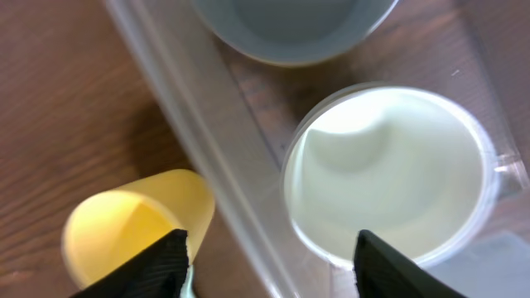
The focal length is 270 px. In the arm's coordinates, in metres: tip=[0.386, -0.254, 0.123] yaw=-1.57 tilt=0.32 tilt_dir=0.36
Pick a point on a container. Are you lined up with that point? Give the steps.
Container: at (236, 102)
Going straight down, the gripper lands at: (283, 167)
Offset right in the picture ~ -0.038 m
Offset up in the picture ~ 0.052 m
Picture right, in the arm's axes = (cos(yaw), sin(yaw)) = (cos(-1.57), sin(-1.57)) = (0.001, -1.000)
Picture up, in the arm's axes = (-sin(yaw), cos(yaw)) = (1.000, 0.001)
Move = offset right * picture right + offset up * picture up = -0.038 * (0.001, -1.000) + 0.052 * (1.000, 0.001) = (0.052, 0.038) m
New position = tip + move = (0.386, -0.254) + (0.052, 0.038) = (0.438, -0.216) m
Length of the move = sqrt(0.052**2 + 0.038**2) = 0.064 m
Lined up (within 0.02 m)? 0.064 >= 0.02, so no
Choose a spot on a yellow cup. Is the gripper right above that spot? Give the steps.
Yellow cup: at (98, 239)
Going straight down, the gripper lands at: (283, 167)
Offset right in the picture ~ -0.114 m
Offset up in the picture ~ -0.036 m
Picture right, in the arm's axes = (cos(yaw), sin(yaw)) = (cos(-1.57), sin(-1.57)) = (0.001, -1.000)
Picture up, in the arm's axes = (-sin(yaw), cos(yaw)) = (1.000, 0.001)
Move = offset right * picture right + offset up * picture up = -0.114 * (0.001, -1.000) + (-0.036) * (1.000, 0.001) = (-0.036, 0.114) m
New position = tip + move = (0.386, -0.254) + (-0.036, 0.114) = (0.350, -0.140) m
Length of the move = sqrt((-0.036)**2 + 0.114**2) = 0.120 m
Lined up (within 0.02 m)? 0.120 >= 0.02, so no
